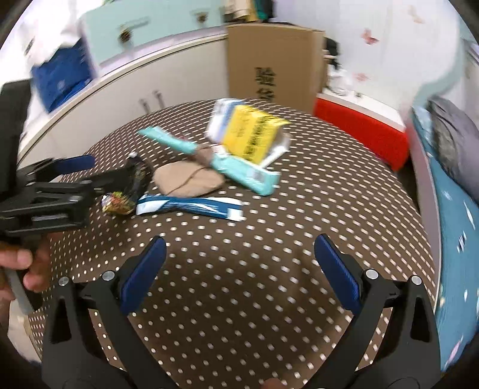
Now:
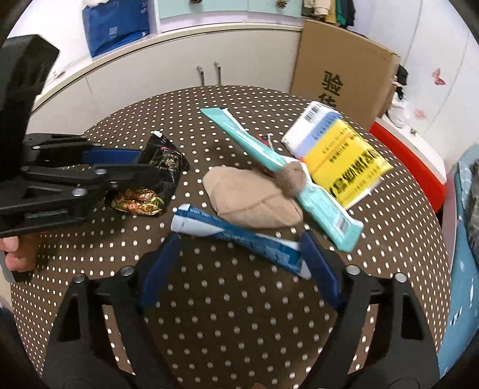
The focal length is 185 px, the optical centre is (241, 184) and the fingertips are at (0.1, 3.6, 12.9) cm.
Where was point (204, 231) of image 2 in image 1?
[156, 206]
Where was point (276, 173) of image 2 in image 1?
[193, 155]
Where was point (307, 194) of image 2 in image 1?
[218, 162]
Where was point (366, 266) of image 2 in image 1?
[293, 203]
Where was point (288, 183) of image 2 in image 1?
[202, 158]
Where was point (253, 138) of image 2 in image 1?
[172, 138]
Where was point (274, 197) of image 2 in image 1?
[198, 172]
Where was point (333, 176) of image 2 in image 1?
[243, 146]
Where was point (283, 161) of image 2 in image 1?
[195, 145]
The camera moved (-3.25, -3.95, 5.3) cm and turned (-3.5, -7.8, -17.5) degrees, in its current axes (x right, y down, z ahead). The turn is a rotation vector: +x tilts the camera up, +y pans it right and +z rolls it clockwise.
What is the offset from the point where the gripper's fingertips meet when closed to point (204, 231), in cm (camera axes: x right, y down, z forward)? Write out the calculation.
Match in image 1: (156, 206)
Lens distortion: small
Corrected for the turn = (156, 206) rotated by (3.5, 7.8, 17.5) degrees = (184, 172)
Parallax in y = 172 - 231 = -59 px
Pixels from centre = 172 - 184 = -12 px
Depth = (focal length * move down - pixels from centre * move ahead) / parallax = (185 * (-3.95) - (-12) * 5.3) / (-59) = (-730.75 - (-63.6)) / (-59) = -667.15 / (-59) = 11.3 cm
Right of the camera = (x - centre x) * depth / focal length = (204 - 241) * 11.3 / 185 = -2.3 cm
Down from the camera = (y - centre y) * depth / focal length = (231 - 184) * 11.3 / 185 = 2.9 cm
From the fingertips = (right, down, depth) - fingertips = (-2.3, 2.9, 11.3) - (0.1, 3.6, 12.9) = (-2.4, -0.7, -1.6) cm
Would the fingertips close on that exact spot? maybe
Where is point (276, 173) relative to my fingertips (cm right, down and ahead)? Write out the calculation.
Match in image 1: (193, 155)
Lens distortion: small
Corrected for the turn = (193, 155) rotated by (3.5, 7.8, 17.5) degrees = (231, 135)
Parallax in x = 231 - 276 = -45 px
Pixels from centre = 231 - 241 = -10 px
Depth = (focal length * move right - pixels from centre * move ahead) / parallax = (185 * (-3.25) - (-10) * 5.3) / (-45) = (-601.25 - (-53)) / (-45) = -548.25 / (-45) = 12.2 cm
Right of the camera = (x - centre x) * depth / focal length = (276 - 241) * 12.2 / 185 = 2.3 cm
Down from the camera = (y - centre y) * depth / focal length = (173 - 184) * 12.2 / 185 = -0.7 cm
From the fingertips = (right, down, depth) - fingertips = (2.3, -0.7, 12.2) - (0.1, 3.6, 12.9) = (2.2, -4.3, -0.7) cm
Would the fingertips close on that exact spot? no
